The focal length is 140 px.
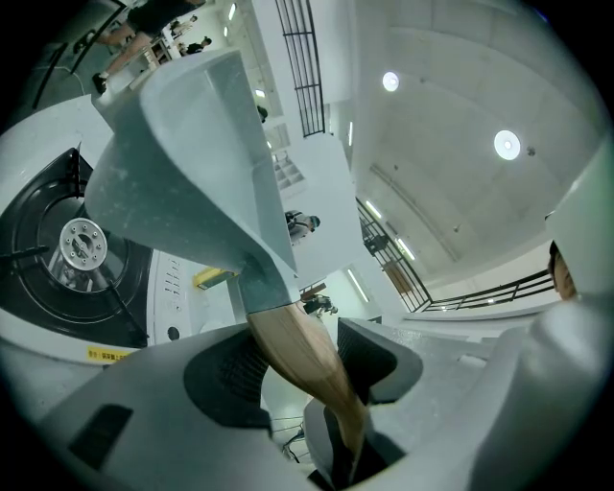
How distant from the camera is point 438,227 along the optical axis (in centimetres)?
241.6

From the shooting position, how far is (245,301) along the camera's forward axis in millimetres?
86

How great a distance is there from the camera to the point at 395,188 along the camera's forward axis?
303.2cm

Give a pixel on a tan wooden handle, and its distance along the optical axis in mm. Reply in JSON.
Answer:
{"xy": [296, 351], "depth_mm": 73}

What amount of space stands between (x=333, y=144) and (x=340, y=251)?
2116 millimetres

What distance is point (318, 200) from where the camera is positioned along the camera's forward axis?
211.2 centimetres

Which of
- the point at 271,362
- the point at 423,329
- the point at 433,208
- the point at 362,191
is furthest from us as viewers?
the point at 362,191

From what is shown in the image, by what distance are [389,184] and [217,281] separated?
3949 mm

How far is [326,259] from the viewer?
78.11 inches

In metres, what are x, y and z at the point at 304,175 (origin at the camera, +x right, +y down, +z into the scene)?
(-0.034, -1.145, 2.244)

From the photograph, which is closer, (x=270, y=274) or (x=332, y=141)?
(x=270, y=274)

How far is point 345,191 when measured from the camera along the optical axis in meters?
2.156

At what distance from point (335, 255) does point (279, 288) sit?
1.955m

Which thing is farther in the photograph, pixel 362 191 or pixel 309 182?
pixel 362 191

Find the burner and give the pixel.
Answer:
[81, 245]

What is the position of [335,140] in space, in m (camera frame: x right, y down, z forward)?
(0.571, -2.106, 2.503)

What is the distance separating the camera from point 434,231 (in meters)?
2.546

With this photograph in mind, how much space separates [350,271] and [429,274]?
2.108 m

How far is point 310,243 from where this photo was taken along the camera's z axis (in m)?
1.986
